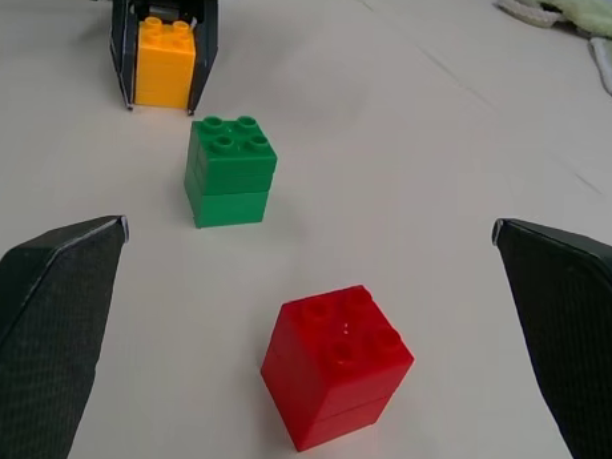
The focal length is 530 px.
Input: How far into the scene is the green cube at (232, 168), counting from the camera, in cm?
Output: 21.5 cm
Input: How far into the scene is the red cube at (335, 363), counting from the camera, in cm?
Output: 15.0 cm
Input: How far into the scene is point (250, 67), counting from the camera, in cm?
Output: 36.1 cm
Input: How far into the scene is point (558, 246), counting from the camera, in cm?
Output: 8.4 cm
